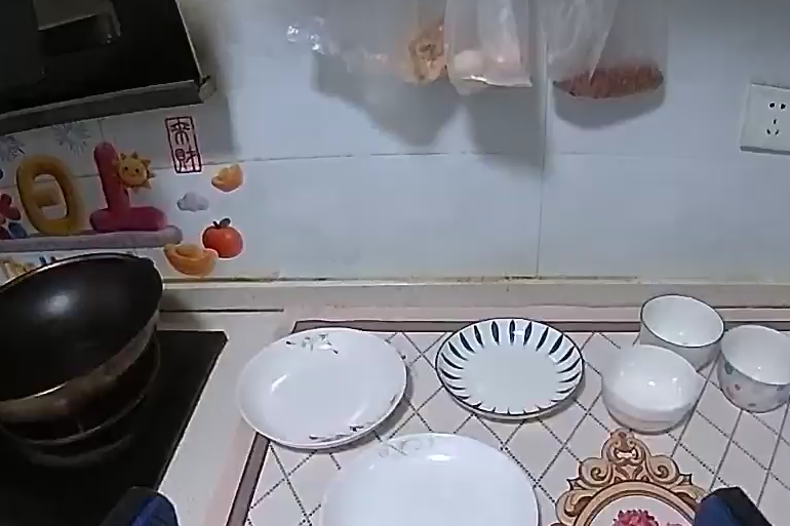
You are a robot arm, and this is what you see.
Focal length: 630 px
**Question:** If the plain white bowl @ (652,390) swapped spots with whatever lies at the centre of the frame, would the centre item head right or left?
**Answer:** right

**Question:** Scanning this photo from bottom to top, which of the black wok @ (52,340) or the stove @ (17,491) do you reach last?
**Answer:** the black wok

